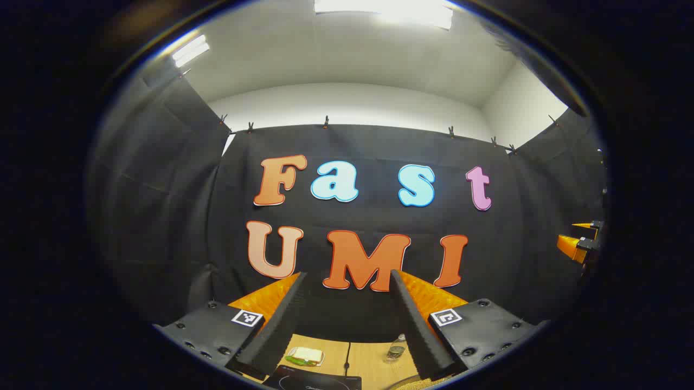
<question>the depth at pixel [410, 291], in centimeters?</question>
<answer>12.7 centimeters</answer>
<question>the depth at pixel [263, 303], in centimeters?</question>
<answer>10.6 centimeters</answer>
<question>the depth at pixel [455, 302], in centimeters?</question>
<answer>9.8 centimeters</answer>
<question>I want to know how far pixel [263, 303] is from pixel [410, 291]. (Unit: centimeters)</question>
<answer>13.1 centimeters</answer>
